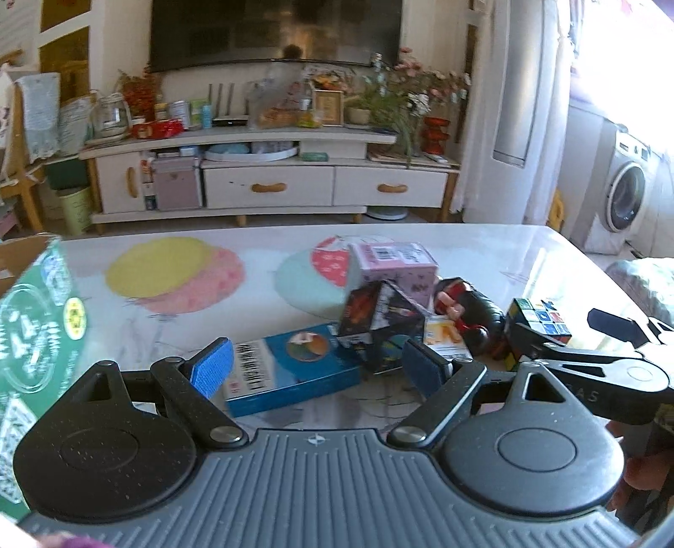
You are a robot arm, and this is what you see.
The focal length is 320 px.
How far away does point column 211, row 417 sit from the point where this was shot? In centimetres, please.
6.9 centimetres
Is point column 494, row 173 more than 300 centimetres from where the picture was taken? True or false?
false
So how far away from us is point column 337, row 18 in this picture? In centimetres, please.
98.8 centimetres
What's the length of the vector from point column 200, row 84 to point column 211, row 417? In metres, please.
1.493 metres
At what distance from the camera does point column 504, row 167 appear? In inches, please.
45.4 inches
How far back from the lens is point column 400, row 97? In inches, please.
44.4 inches
